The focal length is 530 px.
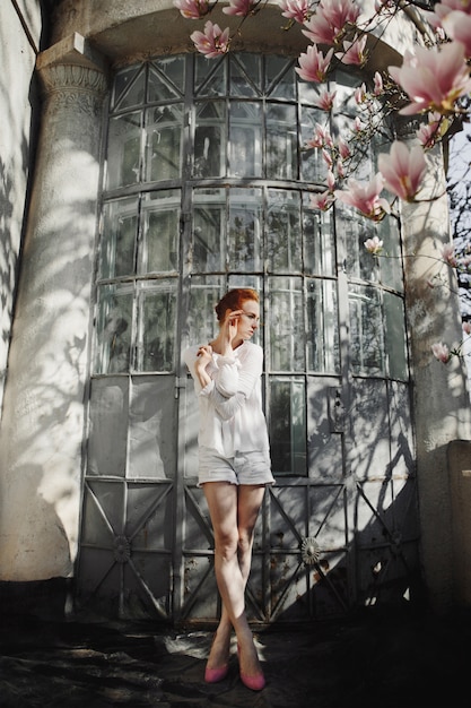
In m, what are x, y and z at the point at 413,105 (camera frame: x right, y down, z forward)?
(0.43, -0.59, 1.27)

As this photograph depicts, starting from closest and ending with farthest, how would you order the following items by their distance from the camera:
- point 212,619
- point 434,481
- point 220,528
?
point 220,528, point 212,619, point 434,481

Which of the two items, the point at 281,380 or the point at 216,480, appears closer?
the point at 216,480

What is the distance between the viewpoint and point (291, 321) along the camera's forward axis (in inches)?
173

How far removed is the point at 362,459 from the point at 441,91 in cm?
352

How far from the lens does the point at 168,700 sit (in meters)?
2.77

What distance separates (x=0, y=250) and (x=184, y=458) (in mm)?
2260

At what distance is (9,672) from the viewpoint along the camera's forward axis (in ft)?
10.0

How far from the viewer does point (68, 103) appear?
4840 mm

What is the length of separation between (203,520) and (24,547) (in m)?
1.41

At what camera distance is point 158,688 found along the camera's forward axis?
293 centimetres

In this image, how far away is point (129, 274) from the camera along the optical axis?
459 cm

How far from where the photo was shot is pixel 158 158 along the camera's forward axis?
4742mm

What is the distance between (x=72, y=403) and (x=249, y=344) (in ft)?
6.22

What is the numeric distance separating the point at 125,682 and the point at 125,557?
1.12 m

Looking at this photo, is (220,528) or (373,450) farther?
(373,450)

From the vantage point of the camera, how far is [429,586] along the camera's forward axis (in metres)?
4.45

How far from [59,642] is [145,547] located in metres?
0.83

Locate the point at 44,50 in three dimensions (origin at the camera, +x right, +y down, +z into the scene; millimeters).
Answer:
(-1780, -2828, 4957)

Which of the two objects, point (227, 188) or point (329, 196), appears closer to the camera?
point (329, 196)

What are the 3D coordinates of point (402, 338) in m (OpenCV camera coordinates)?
(1.54, -0.14, 4.91)

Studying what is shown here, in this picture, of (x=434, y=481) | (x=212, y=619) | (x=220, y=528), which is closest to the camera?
(x=220, y=528)

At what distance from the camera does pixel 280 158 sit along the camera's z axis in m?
4.68
